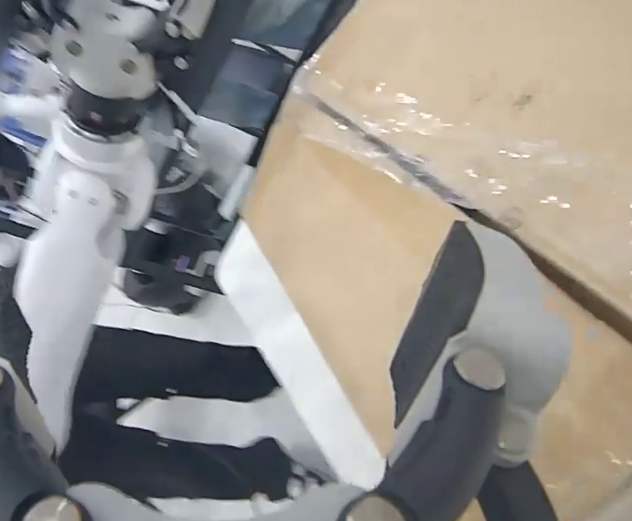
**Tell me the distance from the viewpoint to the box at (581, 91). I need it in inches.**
7.8

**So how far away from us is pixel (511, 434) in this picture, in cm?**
8.6

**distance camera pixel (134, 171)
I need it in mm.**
360

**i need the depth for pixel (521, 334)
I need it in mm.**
87

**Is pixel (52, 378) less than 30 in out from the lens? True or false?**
True.

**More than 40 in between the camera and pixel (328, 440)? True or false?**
False.

